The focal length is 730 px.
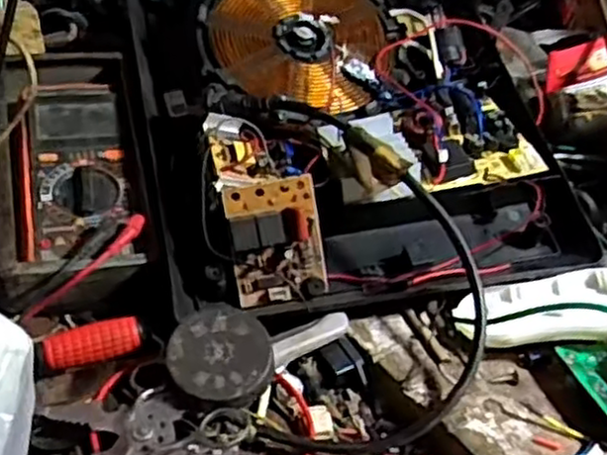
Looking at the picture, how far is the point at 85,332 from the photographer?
427 mm

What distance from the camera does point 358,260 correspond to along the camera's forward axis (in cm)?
50.0

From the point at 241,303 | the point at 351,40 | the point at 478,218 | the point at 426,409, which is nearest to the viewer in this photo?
the point at 426,409

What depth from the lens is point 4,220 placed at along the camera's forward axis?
463 mm

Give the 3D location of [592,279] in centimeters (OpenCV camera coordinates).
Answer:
(18.6, 3.3, 47.9)

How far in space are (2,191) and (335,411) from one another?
256 mm

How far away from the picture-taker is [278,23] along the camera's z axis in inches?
22.48

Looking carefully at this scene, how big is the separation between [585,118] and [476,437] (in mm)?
335

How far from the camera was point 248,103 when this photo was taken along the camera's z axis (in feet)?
1.62

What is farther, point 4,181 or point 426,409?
point 4,181

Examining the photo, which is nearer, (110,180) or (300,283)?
(300,283)

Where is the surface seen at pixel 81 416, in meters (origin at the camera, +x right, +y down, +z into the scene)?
(-0.118, 0.101, 0.393)

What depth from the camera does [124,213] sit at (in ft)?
1.64

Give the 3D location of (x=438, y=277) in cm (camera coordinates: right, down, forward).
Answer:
(8.9, 3.3, 49.2)

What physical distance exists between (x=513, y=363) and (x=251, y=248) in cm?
17.3

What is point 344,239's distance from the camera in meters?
0.51

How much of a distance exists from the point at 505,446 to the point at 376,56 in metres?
0.32

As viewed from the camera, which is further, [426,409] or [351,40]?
[351,40]

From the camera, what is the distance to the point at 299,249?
1.531ft

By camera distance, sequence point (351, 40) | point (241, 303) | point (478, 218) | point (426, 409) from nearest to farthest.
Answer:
1. point (426, 409)
2. point (241, 303)
3. point (478, 218)
4. point (351, 40)

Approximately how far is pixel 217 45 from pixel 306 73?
2.80 inches

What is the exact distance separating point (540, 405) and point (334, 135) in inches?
8.09

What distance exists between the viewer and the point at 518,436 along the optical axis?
401mm
